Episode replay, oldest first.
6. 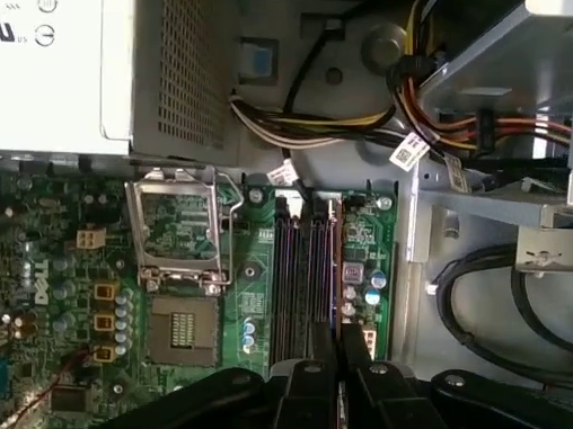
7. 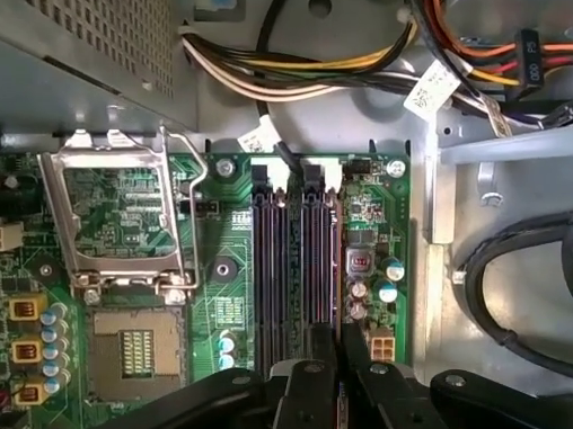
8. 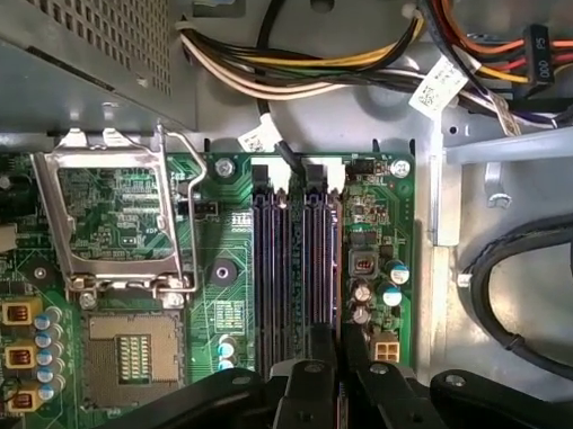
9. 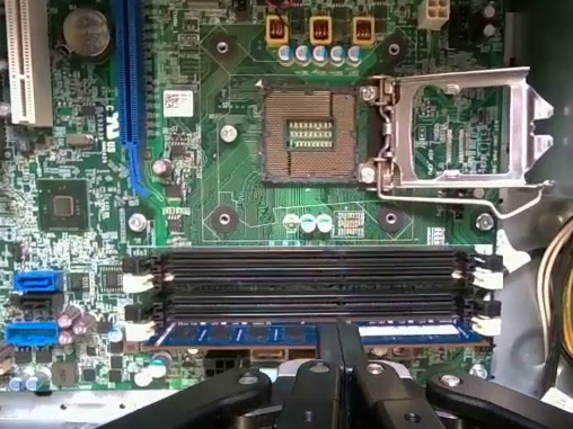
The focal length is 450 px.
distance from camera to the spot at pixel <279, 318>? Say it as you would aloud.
twenty centimetres
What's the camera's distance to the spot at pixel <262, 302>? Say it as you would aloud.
twenty centimetres
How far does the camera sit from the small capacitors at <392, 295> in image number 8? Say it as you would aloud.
eighteen centimetres
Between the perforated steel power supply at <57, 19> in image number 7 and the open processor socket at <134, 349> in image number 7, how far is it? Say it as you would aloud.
fifteen centimetres
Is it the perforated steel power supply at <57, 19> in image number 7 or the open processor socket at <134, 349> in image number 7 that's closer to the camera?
the perforated steel power supply
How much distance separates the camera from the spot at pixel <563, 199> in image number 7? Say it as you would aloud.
twenty centimetres
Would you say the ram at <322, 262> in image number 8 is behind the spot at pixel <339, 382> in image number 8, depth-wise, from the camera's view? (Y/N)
Y
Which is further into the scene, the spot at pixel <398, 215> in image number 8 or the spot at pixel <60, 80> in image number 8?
the spot at pixel <398, 215> in image number 8
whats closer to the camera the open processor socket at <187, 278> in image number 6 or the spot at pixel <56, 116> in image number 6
the spot at pixel <56, 116> in image number 6
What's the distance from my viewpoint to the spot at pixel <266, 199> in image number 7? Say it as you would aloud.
eighteen centimetres
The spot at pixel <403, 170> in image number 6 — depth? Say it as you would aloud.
twenty-six centimetres
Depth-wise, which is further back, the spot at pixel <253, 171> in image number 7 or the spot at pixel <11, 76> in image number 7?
the spot at pixel <253, 171> in image number 7
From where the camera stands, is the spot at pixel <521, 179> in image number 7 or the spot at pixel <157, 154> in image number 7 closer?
the spot at pixel <157, 154> in image number 7
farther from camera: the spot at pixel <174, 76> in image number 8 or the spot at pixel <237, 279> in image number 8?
the spot at pixel <237, 279> in image number 8
